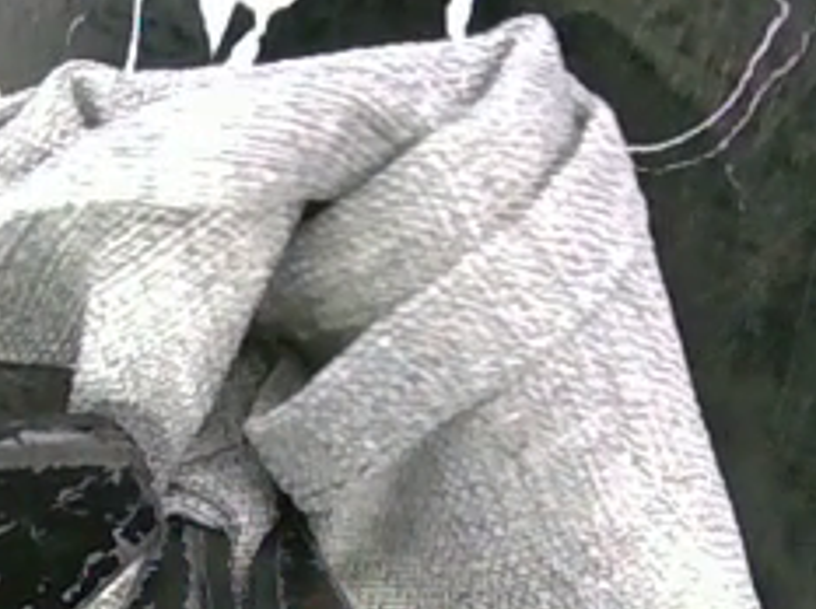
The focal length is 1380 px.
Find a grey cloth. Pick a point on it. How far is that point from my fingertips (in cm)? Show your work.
Where the fingertips would meet: at (246, 547), depth ≈ 14.9 cm
Grey cloth: at (355, 281), depth ≈ 12.1 cm
Ahead = object depth - fingertip depth = 12.1 - 14.9 = -2.8 cm
Right of the fingertips ≈ 1.0 cm
Down from the fingertips ≈ -2.7 cm
Total distance = √(ahead² + right² + down²) = √((-2.8)² + 1.0² + (-2.7)²) = 4.0 cm
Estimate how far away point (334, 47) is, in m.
0.142
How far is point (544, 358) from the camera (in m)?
0.120
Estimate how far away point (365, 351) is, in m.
0.121
